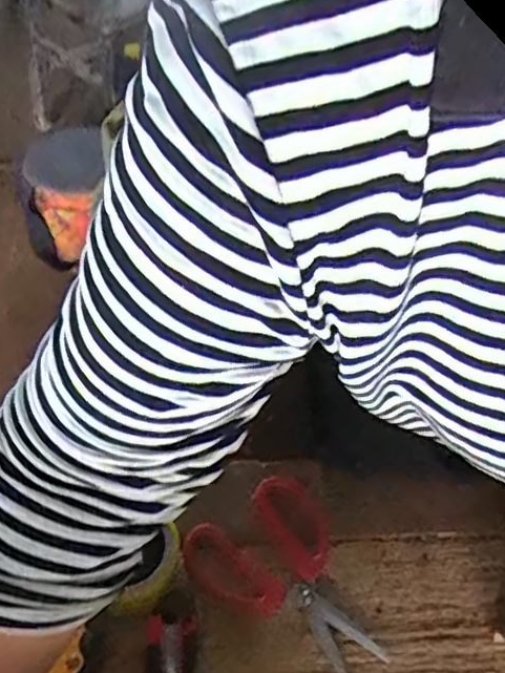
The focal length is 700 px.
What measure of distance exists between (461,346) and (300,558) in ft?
1.265

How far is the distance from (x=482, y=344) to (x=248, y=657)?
0.396 m

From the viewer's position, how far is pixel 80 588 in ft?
1.195

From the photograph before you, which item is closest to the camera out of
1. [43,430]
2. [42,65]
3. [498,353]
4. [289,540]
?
[498,353]

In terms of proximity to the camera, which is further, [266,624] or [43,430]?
[266,624]

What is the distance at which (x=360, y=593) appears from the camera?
0.616 m

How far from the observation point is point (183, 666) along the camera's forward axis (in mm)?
550

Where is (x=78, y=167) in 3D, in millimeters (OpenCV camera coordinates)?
(-423, -407, 1693)

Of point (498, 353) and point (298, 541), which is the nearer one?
point (498, 353)

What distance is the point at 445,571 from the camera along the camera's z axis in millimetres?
637

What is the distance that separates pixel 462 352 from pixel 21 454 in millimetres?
218

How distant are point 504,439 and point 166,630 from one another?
1.184 feet

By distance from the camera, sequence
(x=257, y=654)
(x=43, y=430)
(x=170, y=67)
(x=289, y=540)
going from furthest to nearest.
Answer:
(x=289, y=540), (x=257, y=654), (x=43, y=430), (x=170, y=67)

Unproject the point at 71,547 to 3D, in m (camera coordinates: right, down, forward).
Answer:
(-0.095, 0.112, 0.358)

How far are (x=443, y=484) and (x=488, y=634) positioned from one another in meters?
0.157

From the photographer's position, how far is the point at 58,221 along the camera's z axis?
1597 millimetres

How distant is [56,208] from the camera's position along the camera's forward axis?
159.9 cm

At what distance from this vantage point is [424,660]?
0.584 metres

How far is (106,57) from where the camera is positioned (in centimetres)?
174.4

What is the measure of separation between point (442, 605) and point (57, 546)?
1.293 feet

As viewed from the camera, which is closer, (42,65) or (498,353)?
(498,353)

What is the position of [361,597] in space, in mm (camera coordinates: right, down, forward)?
(96, 231, 615)

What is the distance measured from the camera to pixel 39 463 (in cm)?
34.9
